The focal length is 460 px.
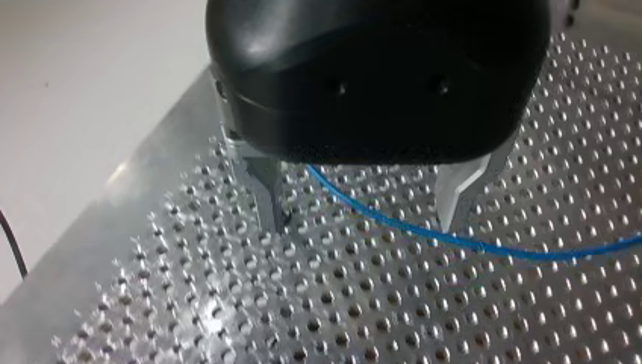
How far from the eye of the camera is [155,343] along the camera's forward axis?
297 millimetres

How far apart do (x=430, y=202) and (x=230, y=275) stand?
15.6 cm

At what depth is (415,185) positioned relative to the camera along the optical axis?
351 mm

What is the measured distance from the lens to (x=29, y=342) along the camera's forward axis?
11.73 inches

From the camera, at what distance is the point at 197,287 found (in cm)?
31.6

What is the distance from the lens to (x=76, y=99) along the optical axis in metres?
0.419

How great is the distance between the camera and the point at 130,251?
0.330 metres

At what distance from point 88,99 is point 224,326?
0.256 meters

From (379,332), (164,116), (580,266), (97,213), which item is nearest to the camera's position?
(379,332)

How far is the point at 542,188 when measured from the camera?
0.352 meters

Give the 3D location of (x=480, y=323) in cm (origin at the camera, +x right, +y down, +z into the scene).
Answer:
(9.9, 8.2, 29.7)

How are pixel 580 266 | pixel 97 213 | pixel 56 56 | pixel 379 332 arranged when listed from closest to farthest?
pixel 379 332, pixel 580 266, pixel 97 213, pixel 56 56

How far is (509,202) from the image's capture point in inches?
13.62

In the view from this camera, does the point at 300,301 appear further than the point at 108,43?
No

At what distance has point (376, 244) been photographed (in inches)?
12.99

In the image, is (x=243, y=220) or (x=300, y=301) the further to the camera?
(x=243, y=220)

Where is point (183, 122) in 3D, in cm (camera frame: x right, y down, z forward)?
(-12.1, -6.3, 39.2)

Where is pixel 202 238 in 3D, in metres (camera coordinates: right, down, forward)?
(-0.091, 0.031, 0.338)

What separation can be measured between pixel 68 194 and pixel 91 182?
0.063ft

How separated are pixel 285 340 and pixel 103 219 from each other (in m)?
0.165

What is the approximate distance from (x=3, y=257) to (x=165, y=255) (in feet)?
0.417

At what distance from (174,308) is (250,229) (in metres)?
0.074

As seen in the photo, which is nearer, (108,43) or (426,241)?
(426,241)
